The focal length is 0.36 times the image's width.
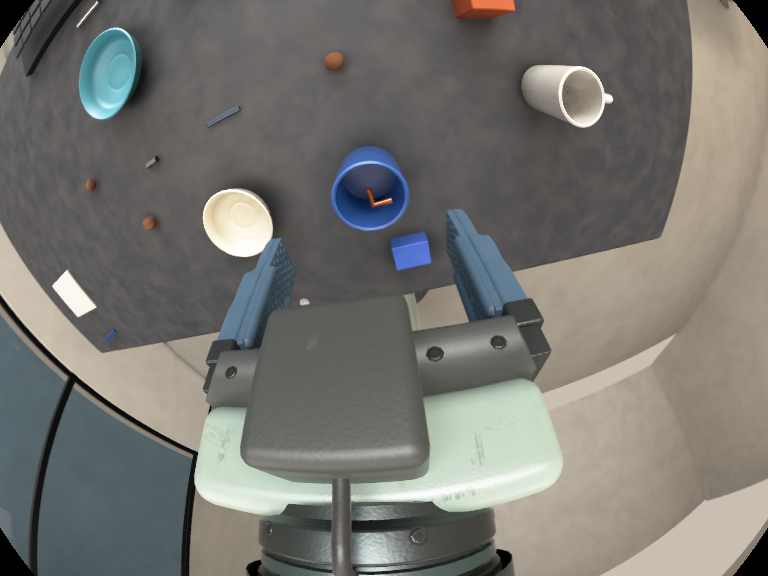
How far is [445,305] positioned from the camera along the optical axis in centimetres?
158.0

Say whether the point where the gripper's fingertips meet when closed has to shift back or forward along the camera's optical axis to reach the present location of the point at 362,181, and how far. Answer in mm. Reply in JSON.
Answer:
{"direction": "forward", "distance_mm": 155}

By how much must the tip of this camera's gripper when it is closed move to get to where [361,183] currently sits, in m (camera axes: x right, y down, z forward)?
(-0.017, -0.100, 0.156)

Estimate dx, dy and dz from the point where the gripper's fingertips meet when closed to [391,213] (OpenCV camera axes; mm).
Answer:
(19, -53, 127)

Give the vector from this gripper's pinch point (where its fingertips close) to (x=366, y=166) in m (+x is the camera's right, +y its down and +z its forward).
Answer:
(-0.010, -0.116, 0.142)

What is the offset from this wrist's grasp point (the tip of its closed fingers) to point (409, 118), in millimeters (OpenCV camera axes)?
(39, -164, 110)

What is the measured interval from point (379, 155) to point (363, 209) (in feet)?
0.233

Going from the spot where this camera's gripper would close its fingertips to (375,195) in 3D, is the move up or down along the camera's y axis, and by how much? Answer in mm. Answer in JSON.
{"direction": "up", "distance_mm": 88}

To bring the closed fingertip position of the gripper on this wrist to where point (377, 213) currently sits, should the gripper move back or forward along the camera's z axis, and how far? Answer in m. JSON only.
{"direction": "forward", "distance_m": 0.142}

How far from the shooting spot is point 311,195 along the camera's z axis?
0.323m

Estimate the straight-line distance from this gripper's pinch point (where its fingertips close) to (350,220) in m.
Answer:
0.129

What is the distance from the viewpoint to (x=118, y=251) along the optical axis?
0.334 meters

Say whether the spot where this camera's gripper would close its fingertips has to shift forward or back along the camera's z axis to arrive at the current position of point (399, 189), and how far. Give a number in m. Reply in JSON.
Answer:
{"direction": "forward", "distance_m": 0.129}

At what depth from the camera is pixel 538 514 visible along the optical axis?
240.8cm

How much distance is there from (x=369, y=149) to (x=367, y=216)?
0.246ft

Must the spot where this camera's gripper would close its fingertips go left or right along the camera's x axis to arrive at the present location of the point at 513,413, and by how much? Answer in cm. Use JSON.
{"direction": "right", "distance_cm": 4.0}

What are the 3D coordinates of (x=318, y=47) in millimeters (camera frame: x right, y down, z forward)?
(-68, -251, 201)

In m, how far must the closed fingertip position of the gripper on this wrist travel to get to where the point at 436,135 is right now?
0.209

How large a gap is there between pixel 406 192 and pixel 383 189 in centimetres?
7.7

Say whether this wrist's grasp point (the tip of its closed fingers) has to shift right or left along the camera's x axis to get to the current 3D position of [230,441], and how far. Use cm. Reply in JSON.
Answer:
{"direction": "left", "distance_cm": 2.9}
